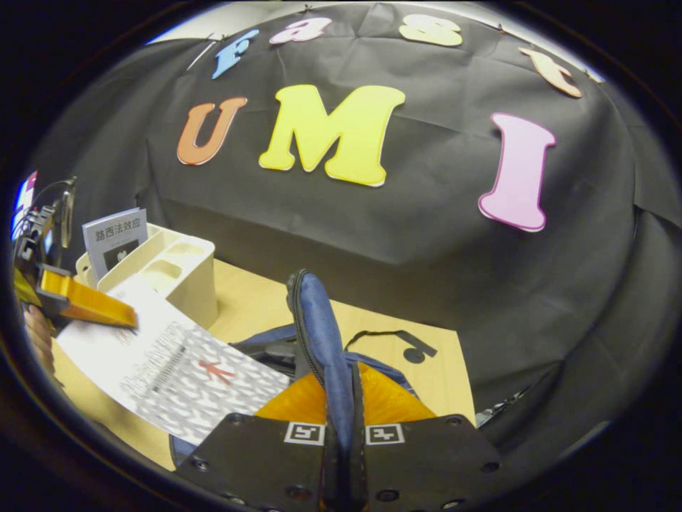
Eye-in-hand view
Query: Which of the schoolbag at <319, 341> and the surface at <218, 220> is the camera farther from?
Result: The surface at <218, 220>
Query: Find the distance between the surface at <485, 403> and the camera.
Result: Approximately 505 mm
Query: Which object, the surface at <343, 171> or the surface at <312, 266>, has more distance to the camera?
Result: The surface at <312, 266>
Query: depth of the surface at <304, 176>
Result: Approximately 544 mm
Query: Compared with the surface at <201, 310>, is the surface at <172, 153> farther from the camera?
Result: Yes
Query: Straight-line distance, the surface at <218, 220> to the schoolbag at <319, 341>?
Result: Approximately 677 mm
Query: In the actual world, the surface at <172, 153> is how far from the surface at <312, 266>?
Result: Approximately 799 mm
